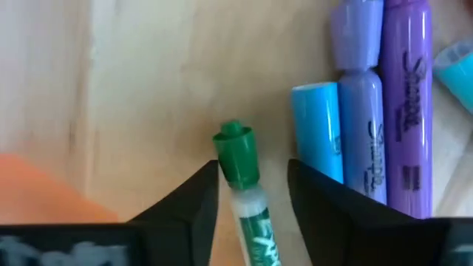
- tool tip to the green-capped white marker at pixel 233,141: 23 mm
